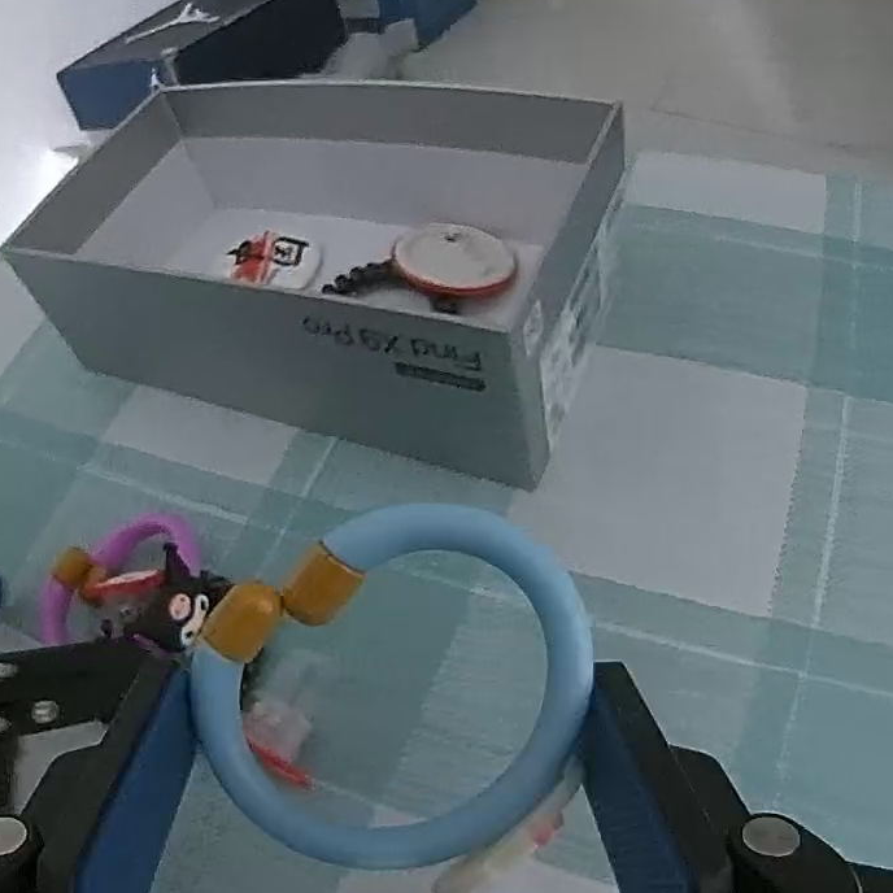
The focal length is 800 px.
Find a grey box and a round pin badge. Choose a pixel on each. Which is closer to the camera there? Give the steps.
Grey box: pixel (205, 168), depth ≈ 30.5 cm
Round pin badge: pixel (457, 261), depth ≈ 25.7 cm
Depths: 25.7 < 30.5
Closer: round pin badge
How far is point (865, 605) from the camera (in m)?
0.171
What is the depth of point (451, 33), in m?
1.292
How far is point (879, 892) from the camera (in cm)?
6.4
